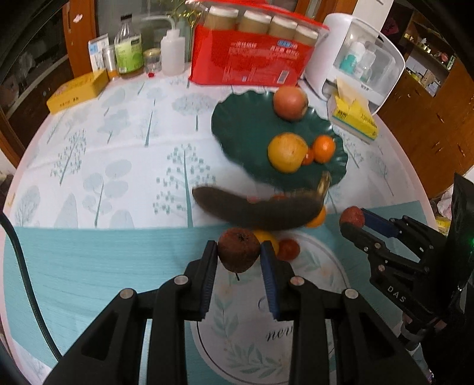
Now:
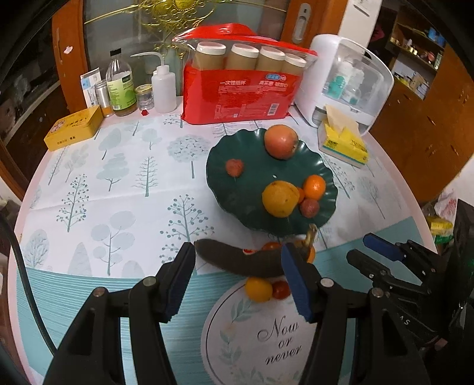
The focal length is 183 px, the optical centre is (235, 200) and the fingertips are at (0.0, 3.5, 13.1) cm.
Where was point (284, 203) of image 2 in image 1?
[290, 154]
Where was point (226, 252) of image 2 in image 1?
[227, 202]
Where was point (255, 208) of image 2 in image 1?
[260, 161]
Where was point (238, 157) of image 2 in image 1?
[246, 112]
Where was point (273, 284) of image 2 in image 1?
[280, 242]
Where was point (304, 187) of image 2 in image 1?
[313, 147]
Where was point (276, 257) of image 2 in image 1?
[284, 209]
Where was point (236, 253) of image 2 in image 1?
[238, 203]
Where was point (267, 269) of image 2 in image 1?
[274, 220]
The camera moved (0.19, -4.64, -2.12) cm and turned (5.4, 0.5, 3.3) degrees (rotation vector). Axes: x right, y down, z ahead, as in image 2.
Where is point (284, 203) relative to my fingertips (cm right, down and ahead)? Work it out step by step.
Same point in image 1: (290, 154)
Lens distortion: too large to triangulate
Depth by eye ~ 24.9 cm
Right of the camera ~ 6.8 cm
Down from the camera ~ 0.3 cm
Offset = (right, down, depth) - fingertips = (6.8, 0.3, 24.9) - (0.0, 3.5, 13.1) = (6.8, -3.2, 11.8) cm
Between the fingers? no
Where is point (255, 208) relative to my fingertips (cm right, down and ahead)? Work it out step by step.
Same point in image 1: (260, 161)
Lens distortion: small
With the camera's turn undone = (260, 161) rotated by (-5.4, -0.5, -3.3) degrees = (256, 177)
Disparity in y = 177 - 208 = -31 px
Pixels from centre = 177 - 200 = -23 px
Depth = (focal length * move down - pixels from centre * move ahead) / disparity = (183 * (-4.64) - (-23) * (-2.12)) / (-31) = (-849.12 - 48.76) / (-31) = -897.88 / (-31) = 29.0 cm
Right of the camera = (x - centre x) * depth / focal length = (255 - 235) * 29.0 / 183 = 3.2 cm
Down from the camera = (y - centre y) * depth / focal length = (208 - 200) * 29.0 / 183 = 1.3 cm
Offset = (right, down, depth) - fingertips = (3.2, 1.3, 29.0) - (0.0, 3.5, 13.1) = (3.2, -2.2, 15.9) cm
Between the fingers? no
